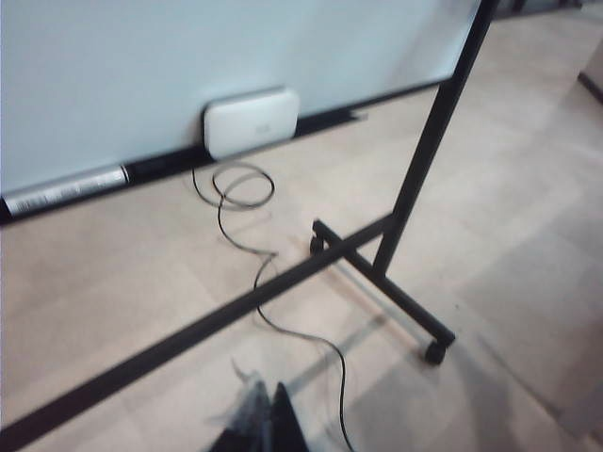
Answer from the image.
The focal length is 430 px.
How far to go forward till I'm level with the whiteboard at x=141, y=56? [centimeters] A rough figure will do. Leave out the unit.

36

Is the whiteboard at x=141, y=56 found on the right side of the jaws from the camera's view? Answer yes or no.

No.

